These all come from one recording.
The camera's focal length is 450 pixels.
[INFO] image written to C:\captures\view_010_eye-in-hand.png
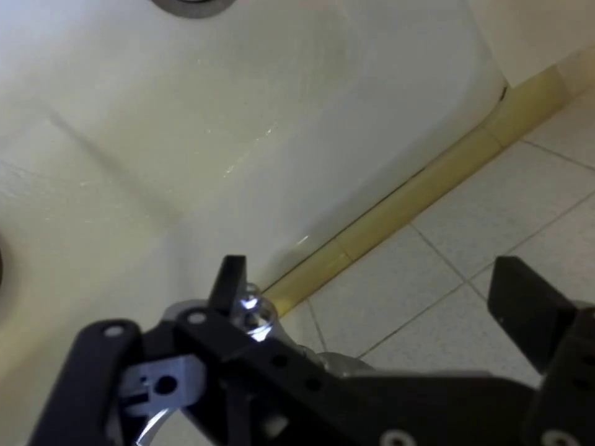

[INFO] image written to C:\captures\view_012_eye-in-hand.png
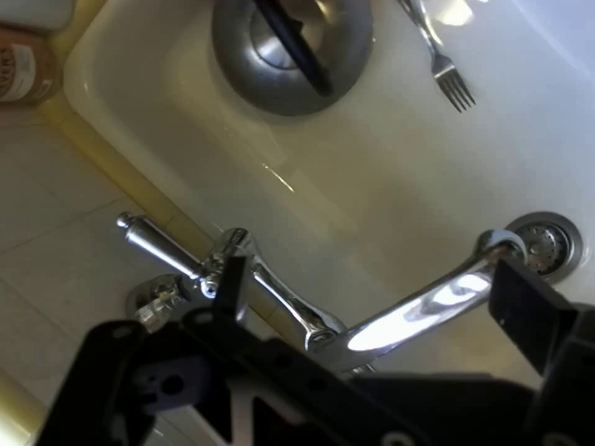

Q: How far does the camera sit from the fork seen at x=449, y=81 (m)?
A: 0.574 meters.
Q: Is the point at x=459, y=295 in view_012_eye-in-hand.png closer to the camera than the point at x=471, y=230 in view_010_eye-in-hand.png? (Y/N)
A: Y.
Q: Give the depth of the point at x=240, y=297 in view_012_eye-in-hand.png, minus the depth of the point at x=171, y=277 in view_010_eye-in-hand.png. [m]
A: -0.396 meters.
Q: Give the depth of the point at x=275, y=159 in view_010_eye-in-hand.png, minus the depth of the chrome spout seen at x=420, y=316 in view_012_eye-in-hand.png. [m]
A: 0.227 meters.
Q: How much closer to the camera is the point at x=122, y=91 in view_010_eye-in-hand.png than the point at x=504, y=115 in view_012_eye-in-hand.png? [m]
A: 0.123 meters.
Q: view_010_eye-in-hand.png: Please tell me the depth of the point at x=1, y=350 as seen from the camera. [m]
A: 0.542 meters.
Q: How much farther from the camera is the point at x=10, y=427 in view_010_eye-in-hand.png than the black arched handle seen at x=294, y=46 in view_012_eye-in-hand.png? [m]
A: 0.103 meters.
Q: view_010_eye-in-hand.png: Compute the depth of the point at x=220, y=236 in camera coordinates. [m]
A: 0.523 meters.
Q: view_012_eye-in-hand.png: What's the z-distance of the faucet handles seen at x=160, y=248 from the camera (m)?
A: 0.285 meters.
